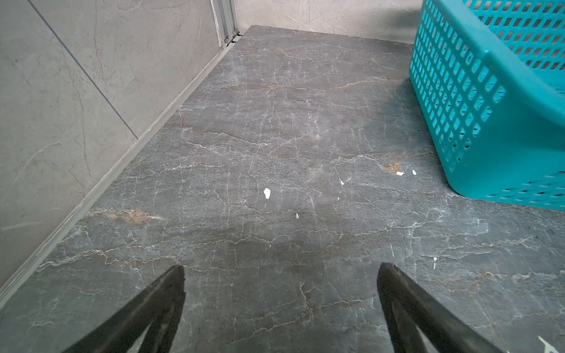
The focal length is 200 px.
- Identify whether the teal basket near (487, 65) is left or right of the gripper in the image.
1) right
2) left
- 1
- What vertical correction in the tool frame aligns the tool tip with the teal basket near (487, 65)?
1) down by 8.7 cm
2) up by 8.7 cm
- 2
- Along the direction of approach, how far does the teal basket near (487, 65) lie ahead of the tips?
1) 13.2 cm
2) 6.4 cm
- 2
